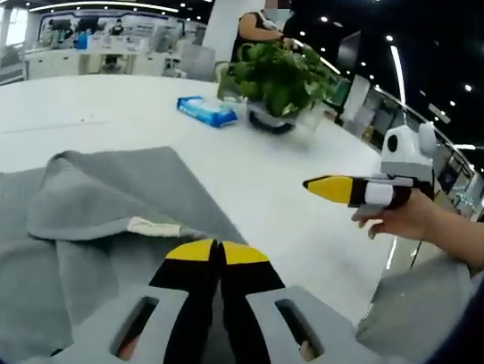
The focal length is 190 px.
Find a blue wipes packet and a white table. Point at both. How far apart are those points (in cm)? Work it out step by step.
Blue wipes packet: at (203, 110), depth ≈ 51.2 cm
White table: at (99, 105), depth ≈ 45.8 cm
Gap in the image plane ≈ 30.1 cm
Depth gap = 51.2 − 45.8 = 5.4 cm
Distance = √(gap in the image plane² + depth gap²) = √(30.1² + 5.4²) = 30.6 cm
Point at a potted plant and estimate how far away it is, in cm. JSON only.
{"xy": [273, 79], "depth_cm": 48.0}
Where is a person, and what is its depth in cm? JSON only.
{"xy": [260, 21], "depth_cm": 119.3}
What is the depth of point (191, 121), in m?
0.511
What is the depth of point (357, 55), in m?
1.037
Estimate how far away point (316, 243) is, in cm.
24.4
